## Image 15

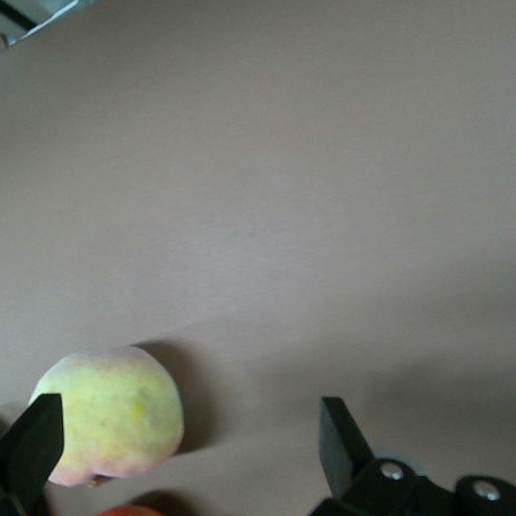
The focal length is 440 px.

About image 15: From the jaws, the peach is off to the left as seen in the photo.
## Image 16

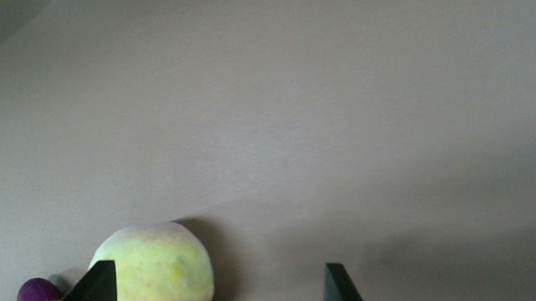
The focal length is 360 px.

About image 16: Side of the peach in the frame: left.
